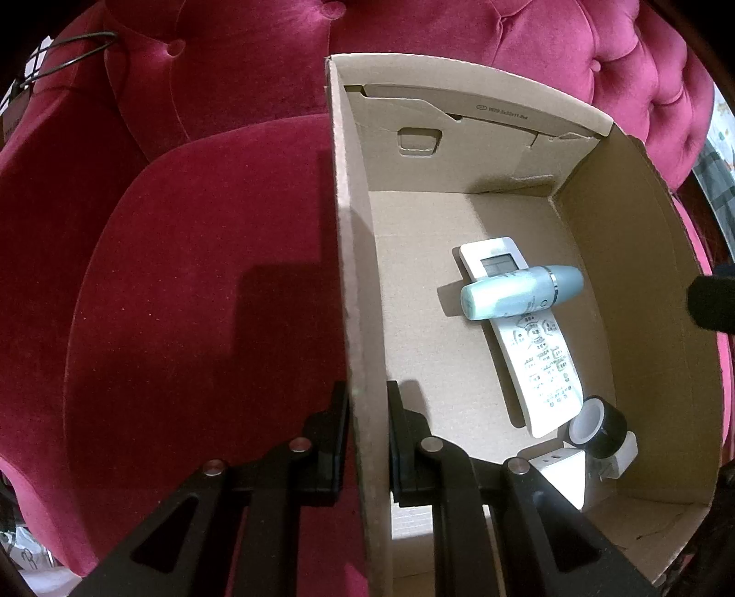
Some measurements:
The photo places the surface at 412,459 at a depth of 7 cm.
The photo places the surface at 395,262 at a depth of 19 cm.
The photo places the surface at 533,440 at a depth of 15 cm.
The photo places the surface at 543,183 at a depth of 19 cm.
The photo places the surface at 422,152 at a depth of 17 cm.
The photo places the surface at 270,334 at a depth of 17 cm.
